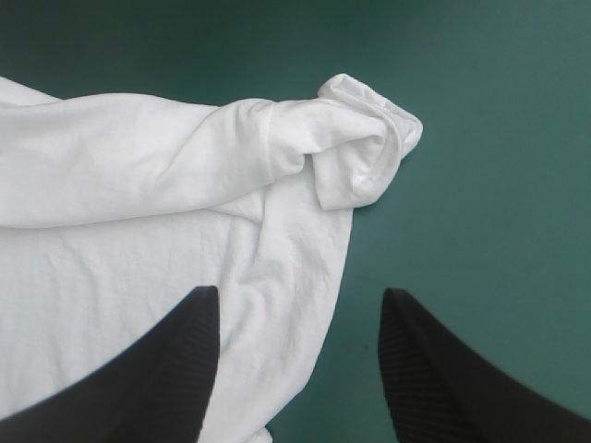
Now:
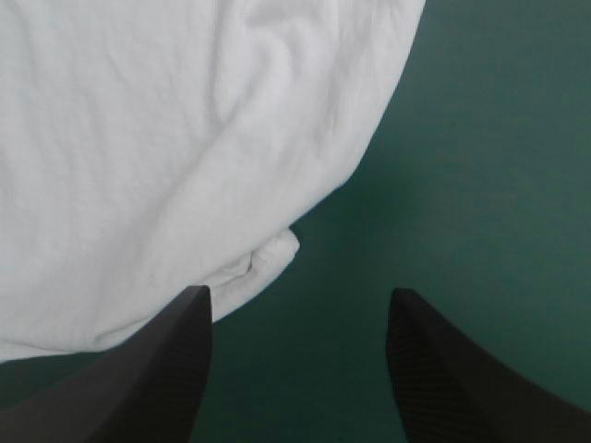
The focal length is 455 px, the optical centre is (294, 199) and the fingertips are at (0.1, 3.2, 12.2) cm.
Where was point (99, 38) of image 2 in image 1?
[143, 293]
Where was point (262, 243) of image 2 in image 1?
[247, 438]
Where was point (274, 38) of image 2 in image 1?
[255, 292]
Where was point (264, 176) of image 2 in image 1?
[248, 388]
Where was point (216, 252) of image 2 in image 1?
out of view
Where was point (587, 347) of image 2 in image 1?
out of view
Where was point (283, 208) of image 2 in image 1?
[261, 411]
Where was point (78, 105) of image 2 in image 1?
[124, 338]
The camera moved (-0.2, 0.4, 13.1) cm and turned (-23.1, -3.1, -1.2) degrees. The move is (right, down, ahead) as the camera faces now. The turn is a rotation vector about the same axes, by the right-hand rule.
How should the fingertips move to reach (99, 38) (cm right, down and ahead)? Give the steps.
Same point in image 1: (143, 293)
Lens distortion: small
With the camera's turn undone = (143, 293) rotated by (23.1, 3.1, 1.2) degrees = (170, 104)
Disparity in x = 170 - 99 = 71 px
Pixels from centre = 170 - 294 = -124 px
Depth = (focal length · move right - pixels from centre · move ahead) / disparity = (455 · (-0.2) - (-124) · 13.1) / 71 = (-91 - (-1624.4)) / 71 = 1533.4 / 71 = 21.6 cm
Right of the camera = (x - centre x) · depth / focal length = (99 - 294) · 21.6 / 455 = -9.3 cm
Down from the camera = (y - centre y) · depth / focal length = (38 - 199) · 21.6 / 455 = -7.6 cm
From the fingertips = (right, down, depth) - fingertips = (-9.3, -7.6, 21.6) - (0.1, 3.2, 12.2) = (-9.4, -10.8, 9.4) cm
Between the fingers? no
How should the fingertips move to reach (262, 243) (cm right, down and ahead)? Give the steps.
Same point in image 1: (247, 438)
Lens distortion: small, but the point shifts too little to triangulate reliably
Depth ≈ 22.8 cm
Right of the camera = (x - centre x) · depth / focal length = (262 - 294) · 22.8 / 455 = -1.6 cm
Down from the camera = (y - centre y) · depth / focal length = (243 - 199) · 22.8 / 455 = 2.2 cm
From the fingertips = (right, down, depth) - fingertips = (-1.6, 2.2, 22.8) - (0.1, 3.2, 12.2) = (-1.7, -1.0, 10.6) cm
Between the fingers? no
